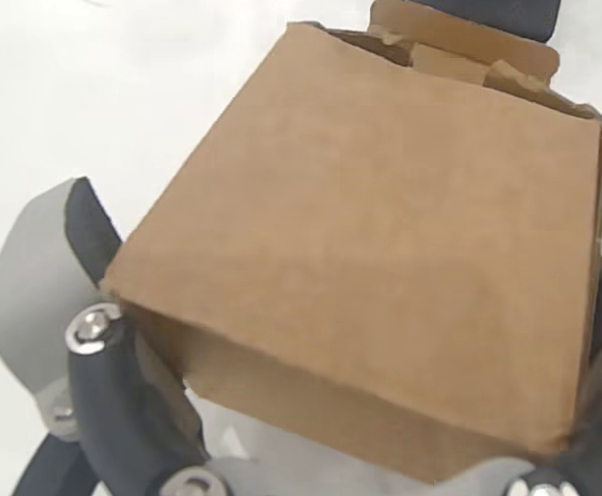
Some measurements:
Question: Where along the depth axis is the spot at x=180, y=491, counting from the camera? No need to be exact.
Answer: 7 centimetres

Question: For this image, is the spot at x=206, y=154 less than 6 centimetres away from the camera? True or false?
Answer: false

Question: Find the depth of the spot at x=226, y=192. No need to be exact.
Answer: 10 centimetres

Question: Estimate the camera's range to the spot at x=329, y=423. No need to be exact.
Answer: 10 centimetres

